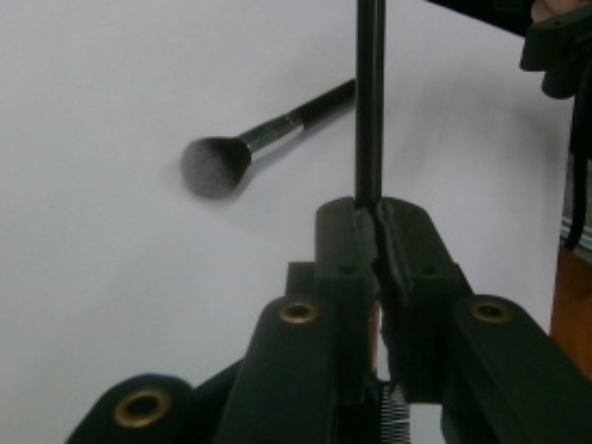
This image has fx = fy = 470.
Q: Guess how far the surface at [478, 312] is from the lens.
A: 6.8 cm
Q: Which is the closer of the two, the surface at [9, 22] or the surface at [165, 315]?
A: The surface at [165, 315]
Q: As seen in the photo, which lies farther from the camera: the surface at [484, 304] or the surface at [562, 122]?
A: The surface at [562, 122]
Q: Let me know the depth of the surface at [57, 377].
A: 19.8 cm
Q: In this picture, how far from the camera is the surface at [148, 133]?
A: 30.2 cm
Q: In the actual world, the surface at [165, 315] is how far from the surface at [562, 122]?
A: 36.5 cm
